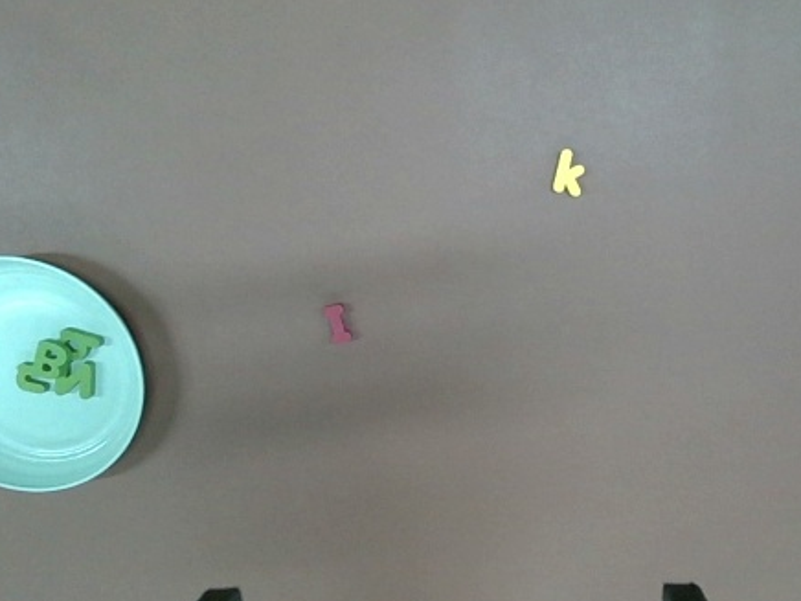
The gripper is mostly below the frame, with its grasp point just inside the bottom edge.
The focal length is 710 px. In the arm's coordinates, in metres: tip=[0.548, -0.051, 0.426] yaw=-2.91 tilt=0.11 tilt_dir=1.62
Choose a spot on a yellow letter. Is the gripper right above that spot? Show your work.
Yellow letter: at (570, 173)
Going straight down, the gripper lands at: (493, 295)
Gap right in the image ≈ 0.063 m
Gap up in the image ≈ 0.097 m
Image right, in the arm's axes = (cos(yaw), sin(yaw)) = (cos(-2.91), sin(-2.91)) = (-0.973, -0.230)
Image up, in the arm's axes = (-sin(yaw), cos(yaw)) = (0.230, -0.973)
Move = gap right × image right + gap up × image up = 0.063 × (-0.973, -0.230) + 0.097 × (0.230, -0.973) = (-0.039, -0.109) m
Goal = tip + move = (0.548, -0.051) + (-0.039, -0.109) = (0.509, -0.160) m
Length of the move = √((-0.039)² + (-0.109)²) = 0.116 m
Lined up (within 0.02 m)? 0.116 ≥ 0.02, so no
